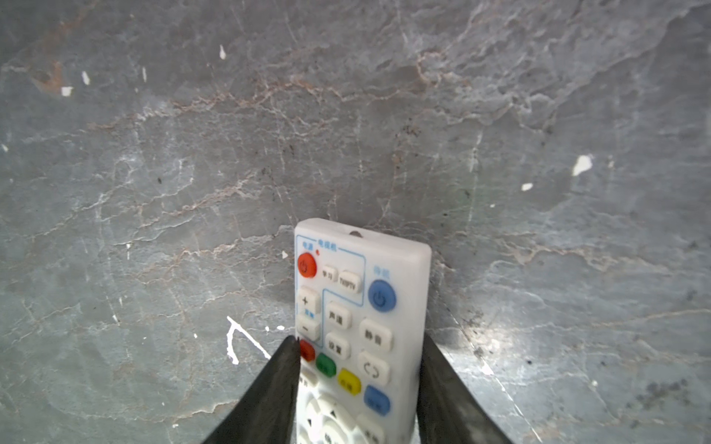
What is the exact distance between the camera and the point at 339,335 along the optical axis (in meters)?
0.083

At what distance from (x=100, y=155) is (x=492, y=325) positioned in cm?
19.0

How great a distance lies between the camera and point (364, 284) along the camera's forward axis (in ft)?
0.248

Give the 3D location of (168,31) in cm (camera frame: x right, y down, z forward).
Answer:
(-7.6, -6.8, 10.1)

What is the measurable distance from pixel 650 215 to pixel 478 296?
0.186 feet

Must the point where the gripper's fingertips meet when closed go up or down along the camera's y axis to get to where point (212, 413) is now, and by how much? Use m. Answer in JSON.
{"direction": "down", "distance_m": 0.055}

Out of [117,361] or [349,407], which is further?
[117,361]

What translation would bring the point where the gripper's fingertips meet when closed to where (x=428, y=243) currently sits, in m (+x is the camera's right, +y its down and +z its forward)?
(0.029, -0.039, 0.001)

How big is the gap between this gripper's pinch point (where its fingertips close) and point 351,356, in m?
0.014

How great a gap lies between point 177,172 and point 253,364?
0.310ft

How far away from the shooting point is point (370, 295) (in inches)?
2.93

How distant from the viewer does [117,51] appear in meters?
0.108

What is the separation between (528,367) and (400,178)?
0.084m

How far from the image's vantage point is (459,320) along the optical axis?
9.8 cm

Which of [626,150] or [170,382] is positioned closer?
[626,150]

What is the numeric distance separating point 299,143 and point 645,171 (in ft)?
0.375

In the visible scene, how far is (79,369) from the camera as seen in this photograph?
0.157 metres

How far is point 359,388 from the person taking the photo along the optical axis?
0.264 ft

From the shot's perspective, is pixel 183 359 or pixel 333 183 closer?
pixel 333 183

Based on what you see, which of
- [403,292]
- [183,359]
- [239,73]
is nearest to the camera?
[403,292]

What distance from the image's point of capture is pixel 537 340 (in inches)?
3.66

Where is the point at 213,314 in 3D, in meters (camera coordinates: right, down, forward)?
(-0.071, 0.049, 0.125)

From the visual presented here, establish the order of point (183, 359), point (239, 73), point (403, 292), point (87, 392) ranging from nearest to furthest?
1. point (403, 292)
2. point (239, 73)
3. point (183, 359)
4. point (87, 392)

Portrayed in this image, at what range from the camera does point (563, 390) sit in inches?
3.72

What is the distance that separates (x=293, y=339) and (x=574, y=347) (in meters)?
0.102

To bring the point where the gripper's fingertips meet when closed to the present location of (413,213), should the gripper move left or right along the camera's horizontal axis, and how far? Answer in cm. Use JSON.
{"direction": "right", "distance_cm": 2.3}

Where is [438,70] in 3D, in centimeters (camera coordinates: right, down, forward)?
(2.8, -4.4, 8.3)
